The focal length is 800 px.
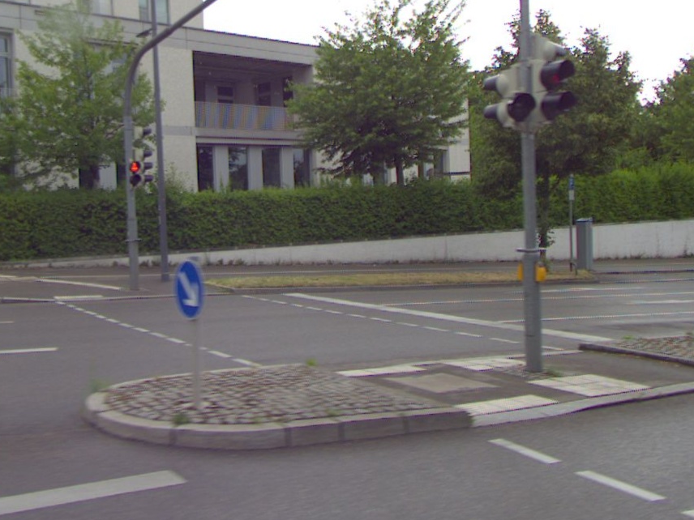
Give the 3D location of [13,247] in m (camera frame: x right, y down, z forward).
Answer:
(-9.52, -0.32, 21.69)

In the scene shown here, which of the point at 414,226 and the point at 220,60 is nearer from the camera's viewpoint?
the point at 414,226

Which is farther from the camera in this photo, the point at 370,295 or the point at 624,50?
the point at 624,50

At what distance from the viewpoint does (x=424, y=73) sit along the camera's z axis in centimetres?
3147

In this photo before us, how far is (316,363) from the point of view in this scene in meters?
7.30

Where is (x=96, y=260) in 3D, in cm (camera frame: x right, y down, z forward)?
(-715, 2, 2203)

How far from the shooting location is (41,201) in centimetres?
2203

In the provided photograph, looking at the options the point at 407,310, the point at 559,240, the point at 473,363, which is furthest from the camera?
the point at 559,240

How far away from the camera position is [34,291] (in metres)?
15.7

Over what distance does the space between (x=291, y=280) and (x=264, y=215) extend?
7696mm

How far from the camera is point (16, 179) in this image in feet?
73.5

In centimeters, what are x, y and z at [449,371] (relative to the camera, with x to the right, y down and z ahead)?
(91, 98, 767)

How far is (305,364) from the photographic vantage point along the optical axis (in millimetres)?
7137

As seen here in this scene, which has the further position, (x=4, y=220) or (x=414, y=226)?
(x=414, y=226)

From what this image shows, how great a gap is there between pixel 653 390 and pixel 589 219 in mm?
28491

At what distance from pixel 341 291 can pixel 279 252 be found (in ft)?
31.5

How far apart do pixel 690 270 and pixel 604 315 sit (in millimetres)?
15177

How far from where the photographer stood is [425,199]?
1180 inches

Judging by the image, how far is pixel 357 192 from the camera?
28.2 m

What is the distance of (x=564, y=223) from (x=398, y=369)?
2768cm

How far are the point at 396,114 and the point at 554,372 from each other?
842 inches

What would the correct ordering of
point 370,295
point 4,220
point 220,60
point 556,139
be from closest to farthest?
point 370,295
point 4,220
point 556,139
point 220,60

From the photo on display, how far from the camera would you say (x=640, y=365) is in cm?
840
